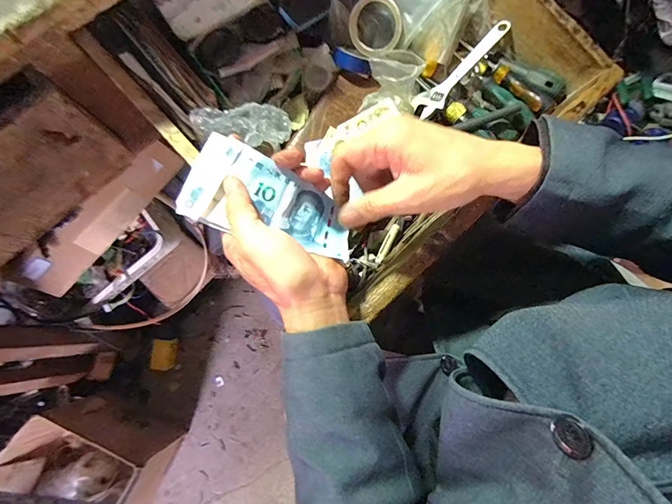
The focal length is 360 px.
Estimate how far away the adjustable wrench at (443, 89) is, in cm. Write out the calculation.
Edge pixels: (415, 113), (511, 27)
Real span across the view ≈ 15.5 cm
Span in the image = sqrt((511 - 415)^2 + (113 - 27)^2) = 129 px
Distance from the camera = focal length * real span / span in the image = 360 * 15.5 / 129 = 43.3 cm
